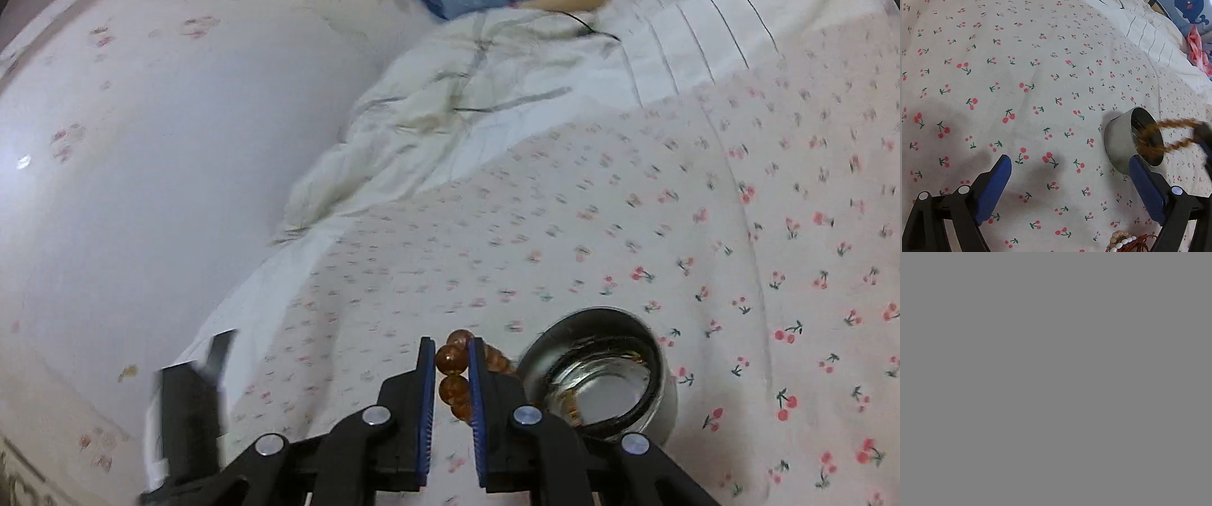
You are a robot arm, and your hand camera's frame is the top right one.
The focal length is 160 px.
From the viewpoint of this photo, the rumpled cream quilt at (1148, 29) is 43.3 cm away.
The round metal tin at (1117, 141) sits 21.0 cm from the camera.
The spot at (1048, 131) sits 18.2 cm from the camera.
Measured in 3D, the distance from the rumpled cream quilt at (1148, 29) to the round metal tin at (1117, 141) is 49.3 cm.
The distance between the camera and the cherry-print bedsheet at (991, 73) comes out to 16.8 cm.
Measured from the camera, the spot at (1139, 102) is 30.4 cm away.
